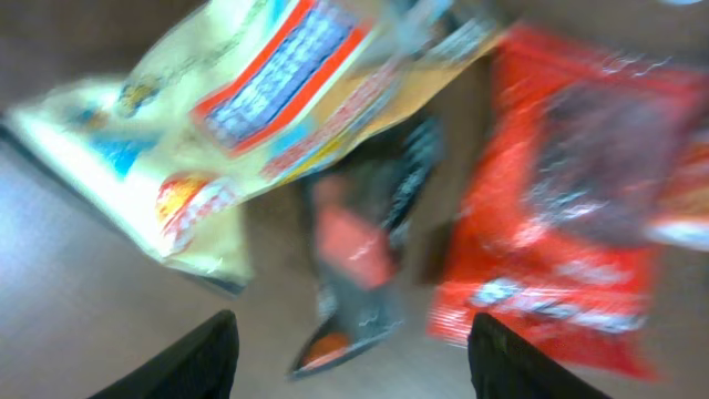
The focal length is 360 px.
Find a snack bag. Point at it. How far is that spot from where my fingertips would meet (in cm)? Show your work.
Where the fingertips would meet: pixel (350, 330), depth: about 9.5 cm
Snack bag: pixel (552, 254), depth: about 17.4 cm
Ahead = object depth - fingertip depth = 17.4 - 9.5 = 7.9 cm
Right of the fingertips: about 9.8 cm
Down from the fingertips: about -0.8 cm
Distance = sqrt(ahead^2 + right^2 + down^2) = sqrt(7.9^2 + 9.8^2 + (-0.8)^2) = 12.6 cm
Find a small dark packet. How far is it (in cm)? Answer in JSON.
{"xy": [360, 194], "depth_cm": 20.3}
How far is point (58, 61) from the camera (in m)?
0.203
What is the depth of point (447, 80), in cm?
17.8
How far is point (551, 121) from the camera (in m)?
0.173
